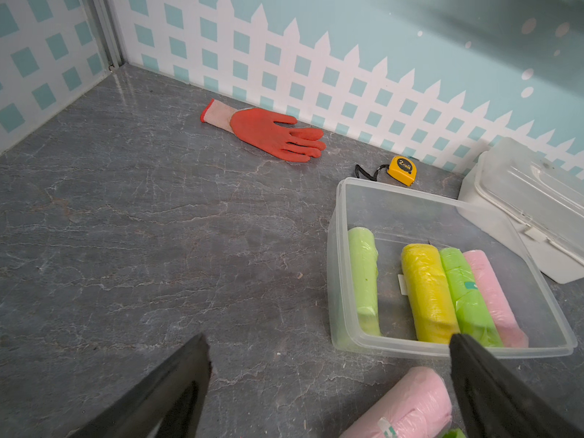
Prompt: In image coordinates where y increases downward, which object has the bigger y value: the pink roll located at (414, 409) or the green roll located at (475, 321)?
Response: The pink roll.

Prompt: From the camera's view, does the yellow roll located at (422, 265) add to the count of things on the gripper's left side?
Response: No.

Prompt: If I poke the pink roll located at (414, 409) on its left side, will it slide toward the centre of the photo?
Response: No.

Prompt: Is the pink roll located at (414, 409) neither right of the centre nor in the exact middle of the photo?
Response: No.

